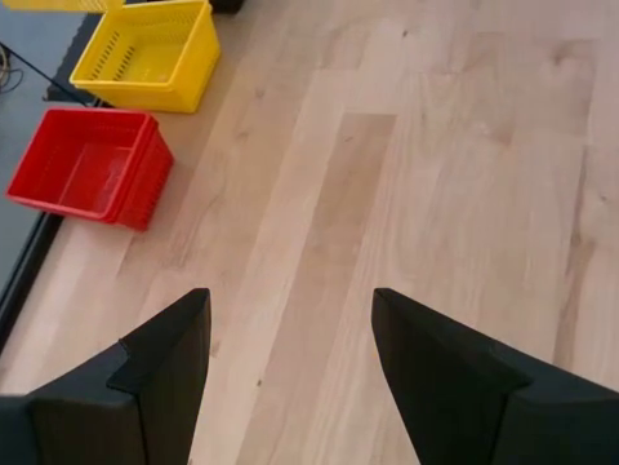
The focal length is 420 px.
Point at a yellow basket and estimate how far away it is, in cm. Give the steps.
Location: (151, 53)
Endpoints: (81, 56), (217, 56)
Apparent size = 217 - 81 = 136 px
Actual size ≈ 16.0 cm
Depth = focal length × actual size / apparent size = 420 × 16.0 / 136 = 49.4 cm
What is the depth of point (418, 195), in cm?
34.0
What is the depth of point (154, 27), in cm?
49.4
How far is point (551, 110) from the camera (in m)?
0.323
